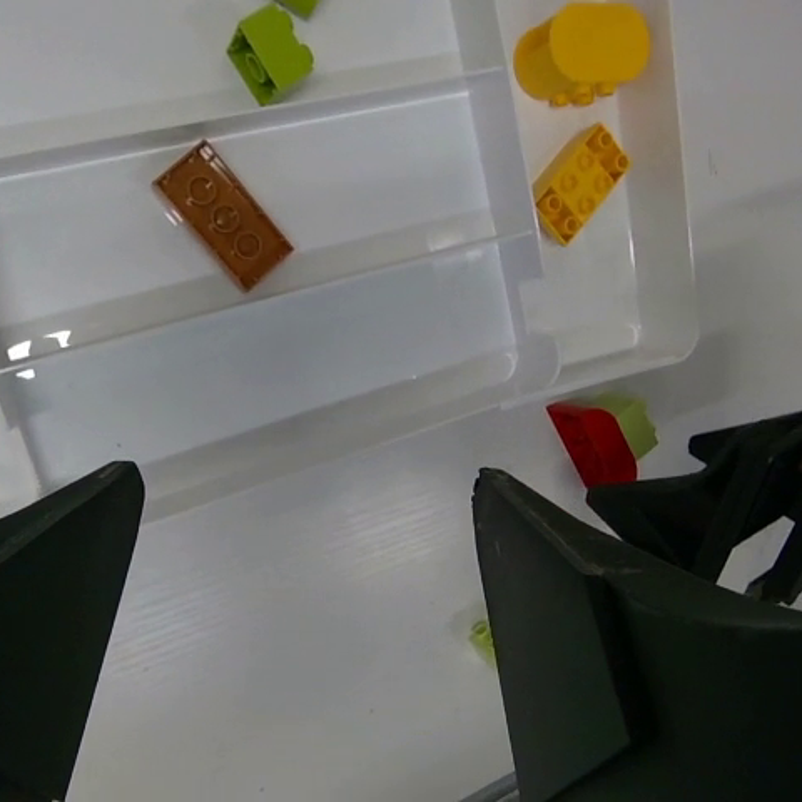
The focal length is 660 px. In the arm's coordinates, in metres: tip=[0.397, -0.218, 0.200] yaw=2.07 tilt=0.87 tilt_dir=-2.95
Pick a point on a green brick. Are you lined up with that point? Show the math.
Green brick: pixel (268, 54)
Where the gripper would land if it went straight down: (188, 415)
Offset right in the picture ≈ 0.028 m
Offset up in the picture ≈ 0.158 m
Picture right, in the arm's axes = (cos(yaw), sin(yaw)) = (cos(2.07), sin(2.07)) = (-0.479, 0.878)
Picture up, in the arm's axes = (-sin(yaw), cos(yaw)) = (-0.878, -0.479)
Move = offset right × picture right + offset up × picture up = 0.028 × (-0.479, 0.878) + 0.158 × (-0.878, -0.479) = (-0.152, -0.051) m
Target = tip + move = (0.397, -0.218) + (-0.152, -0.051) = (0.245, -0.269) m
Distance to move = √((-0.152)² + (-0.051)²) = 0.160 m
Lined up (within 0.02 m)? 0.160 ≥ 0.02, so no
